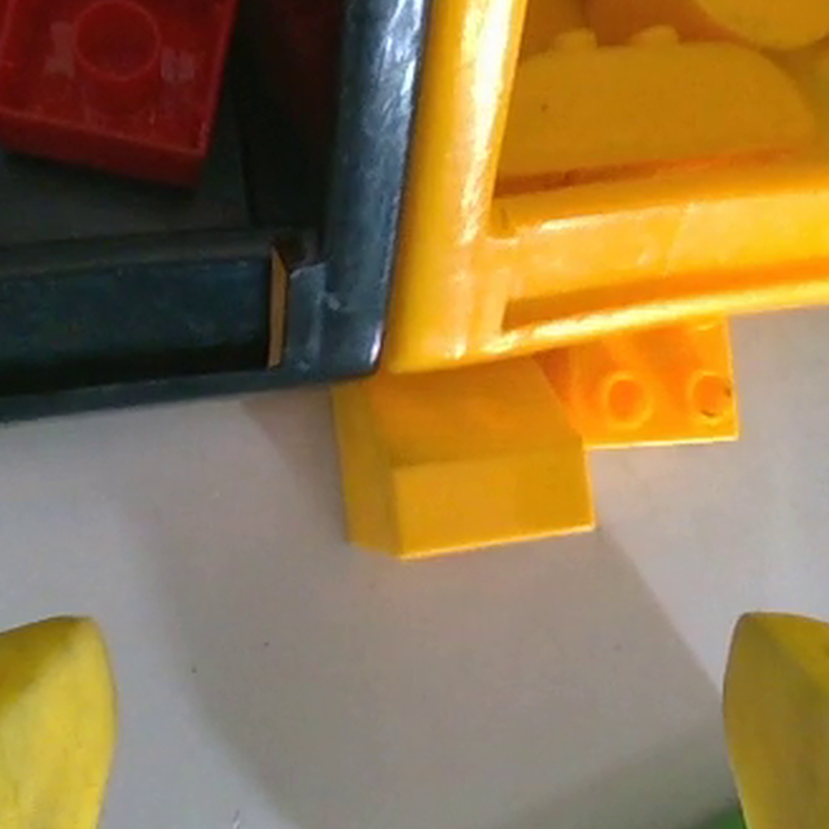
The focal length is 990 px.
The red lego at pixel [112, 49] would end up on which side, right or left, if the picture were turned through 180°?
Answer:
Right
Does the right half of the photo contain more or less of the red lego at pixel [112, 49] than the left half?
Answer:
Less
